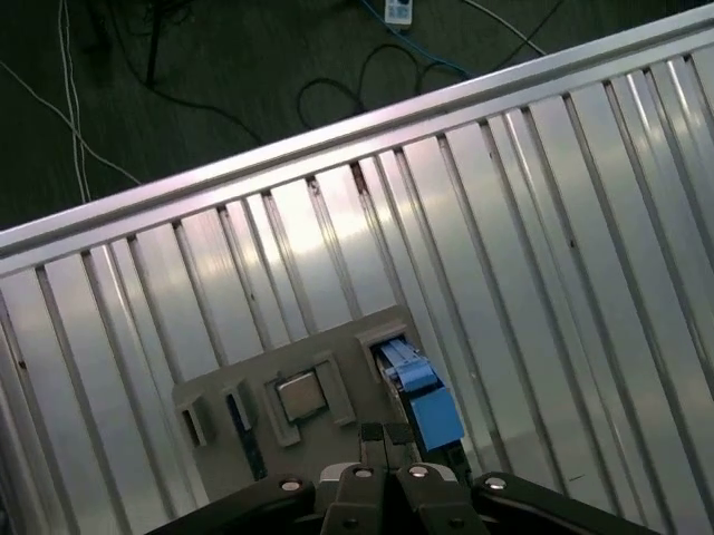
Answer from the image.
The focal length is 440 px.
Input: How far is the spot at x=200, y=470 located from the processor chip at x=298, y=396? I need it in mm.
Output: approx 104 millimeters
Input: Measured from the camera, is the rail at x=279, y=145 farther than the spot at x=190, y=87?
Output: no
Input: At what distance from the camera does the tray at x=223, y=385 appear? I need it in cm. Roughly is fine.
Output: Its depth is about 36 centimeters.
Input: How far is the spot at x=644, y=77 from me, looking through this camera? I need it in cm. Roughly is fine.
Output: The depth is 40 centimeters.
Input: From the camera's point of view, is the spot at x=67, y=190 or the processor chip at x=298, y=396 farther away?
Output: The spot at x=67, y=190 is further away.
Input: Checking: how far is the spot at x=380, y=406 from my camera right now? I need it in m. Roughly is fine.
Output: That's 0.37 meters.
